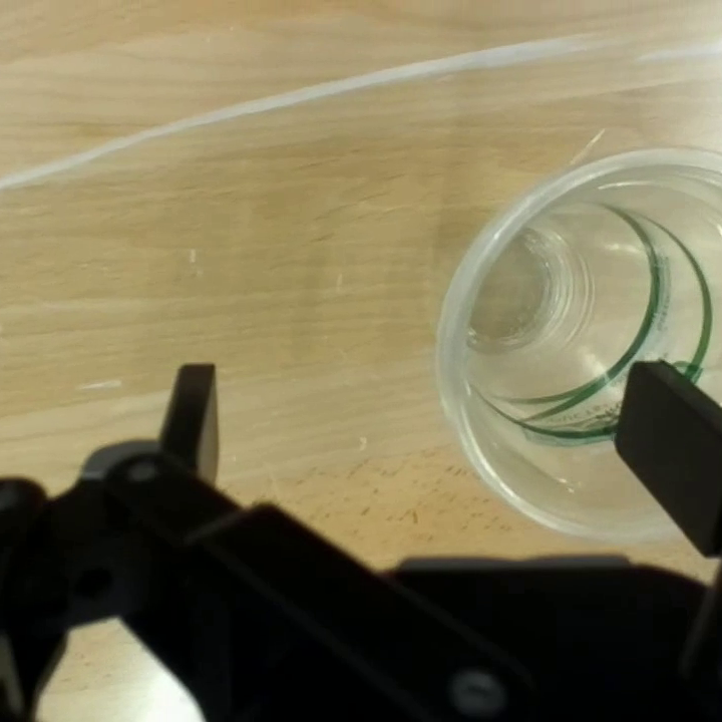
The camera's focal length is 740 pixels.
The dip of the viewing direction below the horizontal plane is 75°.
